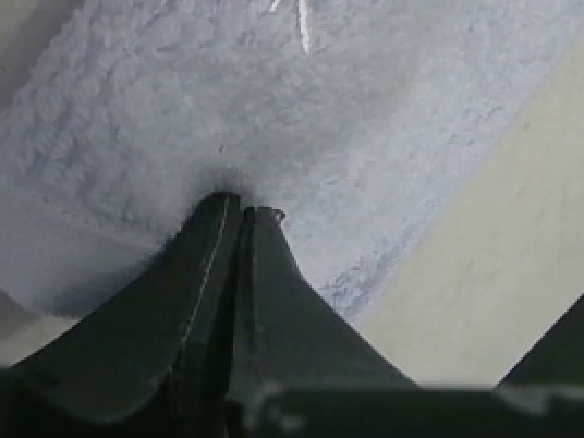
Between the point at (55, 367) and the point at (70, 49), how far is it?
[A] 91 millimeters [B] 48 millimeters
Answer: B
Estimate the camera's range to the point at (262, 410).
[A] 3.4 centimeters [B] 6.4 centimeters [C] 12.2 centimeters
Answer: A
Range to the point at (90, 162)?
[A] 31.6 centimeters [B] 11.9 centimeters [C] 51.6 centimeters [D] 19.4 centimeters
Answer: B
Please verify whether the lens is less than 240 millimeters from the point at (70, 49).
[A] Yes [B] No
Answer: A
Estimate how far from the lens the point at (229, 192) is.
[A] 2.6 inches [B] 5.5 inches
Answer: B
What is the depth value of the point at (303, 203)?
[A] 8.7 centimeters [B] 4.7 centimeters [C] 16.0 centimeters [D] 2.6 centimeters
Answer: C
